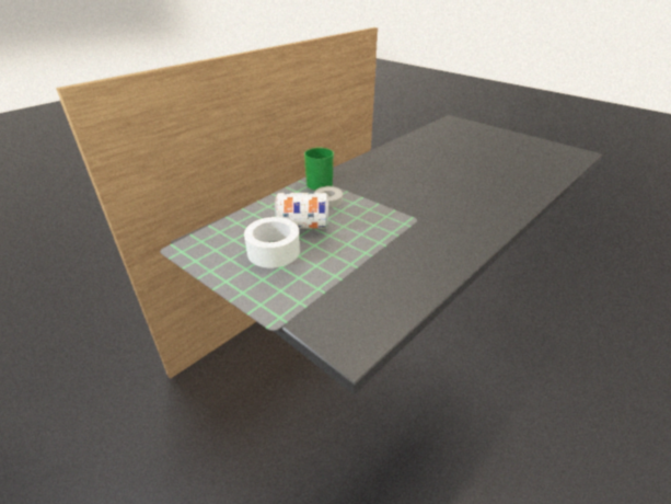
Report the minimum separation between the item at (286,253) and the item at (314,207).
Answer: 9 mm
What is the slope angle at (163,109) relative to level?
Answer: 90°
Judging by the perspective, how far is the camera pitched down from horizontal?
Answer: 36°
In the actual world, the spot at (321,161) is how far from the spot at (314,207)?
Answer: 188 mm
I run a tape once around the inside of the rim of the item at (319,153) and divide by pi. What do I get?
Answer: 67 mm
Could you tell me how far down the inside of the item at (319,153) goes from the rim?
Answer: 82 mm
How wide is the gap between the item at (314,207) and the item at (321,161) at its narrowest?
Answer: 123 mm
